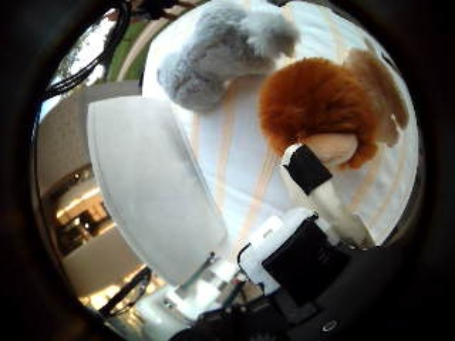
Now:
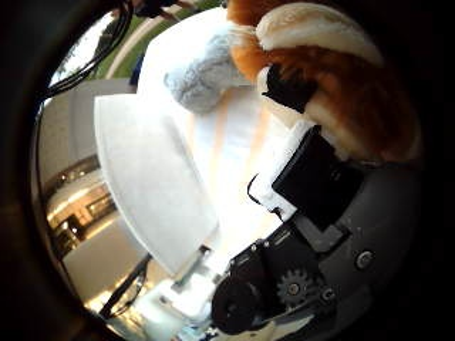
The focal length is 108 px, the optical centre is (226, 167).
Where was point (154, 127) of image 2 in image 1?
[153, 131]
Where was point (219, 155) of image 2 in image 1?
[226, 162]
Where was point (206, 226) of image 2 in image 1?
[213, 238]
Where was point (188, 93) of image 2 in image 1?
[182, 89]
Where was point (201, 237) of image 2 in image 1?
[206, 249]
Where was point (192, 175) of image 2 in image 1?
[197, 183]
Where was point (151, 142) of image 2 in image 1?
[149, 148]
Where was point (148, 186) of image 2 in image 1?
[146, 198]
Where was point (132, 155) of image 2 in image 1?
[128, 164]
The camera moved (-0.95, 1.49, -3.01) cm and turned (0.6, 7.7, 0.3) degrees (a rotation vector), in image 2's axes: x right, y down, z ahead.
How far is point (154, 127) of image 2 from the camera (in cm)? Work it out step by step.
Match in image 1: (153, 131)
Lens distortion: too large to triangulate
Estimated depth ~ 16.2 cm
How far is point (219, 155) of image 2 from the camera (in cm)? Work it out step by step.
Match in image 1: (226, 162)
Lens distortion: small
Corrected for the turn = (226, 162) rotated by (-0.6, -7.7, -0.3) degrees = (211, 163)
Disparity in x = 211 - 219 = -8 px, too small to triangulate
Estimated depth ~ 19.2 cm
